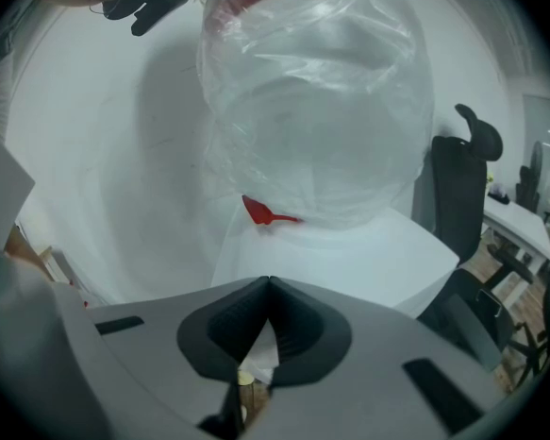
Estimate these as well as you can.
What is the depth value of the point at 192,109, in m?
0.224 m.
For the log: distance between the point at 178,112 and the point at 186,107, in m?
That's roughly 0.021 m.
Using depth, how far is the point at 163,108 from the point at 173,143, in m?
Looks like 0.087 m.
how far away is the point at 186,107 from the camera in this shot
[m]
Roughly 0.219 m from the viewpoint.
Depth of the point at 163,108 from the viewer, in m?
0.208 m, roughly.
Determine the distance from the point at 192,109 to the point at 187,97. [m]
Looks like 0.031 m.
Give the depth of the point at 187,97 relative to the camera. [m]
0.209 m or so.
